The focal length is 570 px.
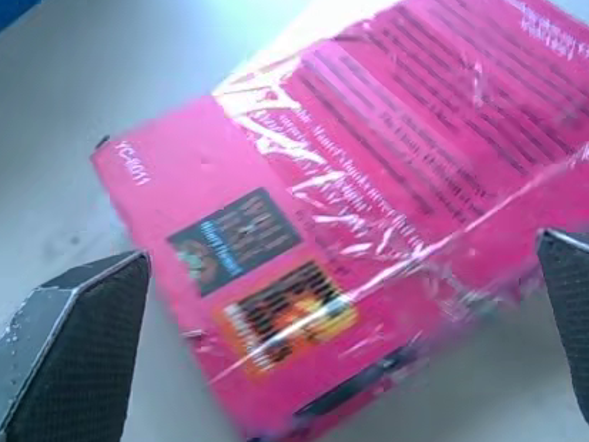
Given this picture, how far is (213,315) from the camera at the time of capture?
17.9cm

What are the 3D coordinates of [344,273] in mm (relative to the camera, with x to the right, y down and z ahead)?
(16, 17, 183)

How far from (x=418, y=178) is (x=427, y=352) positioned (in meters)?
0.06

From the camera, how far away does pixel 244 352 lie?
6.73 inches

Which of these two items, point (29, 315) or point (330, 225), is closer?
point (29, 315)

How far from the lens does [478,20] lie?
0.792 feet

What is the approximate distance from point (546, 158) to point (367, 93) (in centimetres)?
7.3

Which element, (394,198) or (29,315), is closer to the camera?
(29,315)

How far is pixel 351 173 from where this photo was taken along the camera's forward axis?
206mm

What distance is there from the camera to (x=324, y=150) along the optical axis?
0.21 m

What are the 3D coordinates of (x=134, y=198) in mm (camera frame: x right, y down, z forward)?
(-60, -8, 211)

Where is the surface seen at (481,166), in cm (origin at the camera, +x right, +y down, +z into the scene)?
(6.7, -2.0, 20.1)

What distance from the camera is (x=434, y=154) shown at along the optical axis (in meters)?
0.21

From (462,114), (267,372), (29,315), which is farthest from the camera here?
(462,114)

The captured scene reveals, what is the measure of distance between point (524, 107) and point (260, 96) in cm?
10.3

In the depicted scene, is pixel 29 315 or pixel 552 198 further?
pixel 552 198

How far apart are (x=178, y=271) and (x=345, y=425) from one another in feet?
0.25

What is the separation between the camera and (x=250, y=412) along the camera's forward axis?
0.16 m

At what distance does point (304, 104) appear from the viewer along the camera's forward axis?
0.746 feet

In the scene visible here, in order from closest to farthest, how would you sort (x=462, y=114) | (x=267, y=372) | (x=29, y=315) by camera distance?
(x=29, y=315) → (x=267, y=372) → (x=462, y=114)

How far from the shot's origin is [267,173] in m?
0.21

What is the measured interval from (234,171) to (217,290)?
5.0 centimetres

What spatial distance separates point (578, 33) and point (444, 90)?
0.06m
